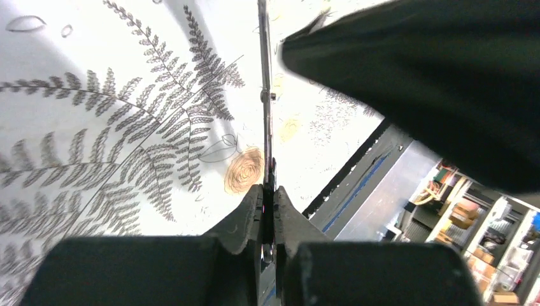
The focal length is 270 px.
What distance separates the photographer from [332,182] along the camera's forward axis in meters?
0.307

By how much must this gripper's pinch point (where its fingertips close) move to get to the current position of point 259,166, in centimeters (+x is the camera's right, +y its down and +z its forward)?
(-0.6, -1.2, 4.1)

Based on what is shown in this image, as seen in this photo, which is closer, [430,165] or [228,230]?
[228,230]

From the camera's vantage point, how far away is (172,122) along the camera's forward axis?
0.126 metres

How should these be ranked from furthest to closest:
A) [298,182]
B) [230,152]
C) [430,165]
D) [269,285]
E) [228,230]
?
[430,165], [269,285], [298,182], [230,152], [228,230]

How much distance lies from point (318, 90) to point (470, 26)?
0.494 feet

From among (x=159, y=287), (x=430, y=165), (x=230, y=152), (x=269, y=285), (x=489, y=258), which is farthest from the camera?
(x=489, y=258)

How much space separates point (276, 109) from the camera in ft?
0.573

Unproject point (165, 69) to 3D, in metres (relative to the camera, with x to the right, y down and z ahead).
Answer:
(-0.043, -0.036, 0.112)

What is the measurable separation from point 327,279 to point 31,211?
0.119m

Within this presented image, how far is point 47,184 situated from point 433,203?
4.486 metres

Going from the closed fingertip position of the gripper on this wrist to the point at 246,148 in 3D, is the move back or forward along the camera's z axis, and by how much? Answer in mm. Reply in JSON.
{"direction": "forward", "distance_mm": 22}

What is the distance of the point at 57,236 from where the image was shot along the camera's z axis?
0.112 meters

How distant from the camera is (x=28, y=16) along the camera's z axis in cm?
7.7

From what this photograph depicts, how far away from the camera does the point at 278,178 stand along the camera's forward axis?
216mm

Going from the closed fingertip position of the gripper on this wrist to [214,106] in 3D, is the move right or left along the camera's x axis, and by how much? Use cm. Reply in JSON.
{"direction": "left", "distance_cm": 2.6}

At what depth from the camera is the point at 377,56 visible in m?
0.064

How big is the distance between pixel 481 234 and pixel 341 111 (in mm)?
4137

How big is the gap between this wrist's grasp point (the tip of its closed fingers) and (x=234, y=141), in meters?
0.035

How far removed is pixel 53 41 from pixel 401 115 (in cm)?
10.9

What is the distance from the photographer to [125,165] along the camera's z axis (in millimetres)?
119

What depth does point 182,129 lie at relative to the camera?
0.432ft

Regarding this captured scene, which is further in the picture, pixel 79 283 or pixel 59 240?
pixel 59 240

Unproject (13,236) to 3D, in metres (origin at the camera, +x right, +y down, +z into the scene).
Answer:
(-0.095, 0.030, 0.100)

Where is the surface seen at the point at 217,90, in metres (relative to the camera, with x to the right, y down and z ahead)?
(-0.027, -0.032, 0.135)

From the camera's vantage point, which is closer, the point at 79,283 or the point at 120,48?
the point at 79,283

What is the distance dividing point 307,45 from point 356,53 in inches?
0.54
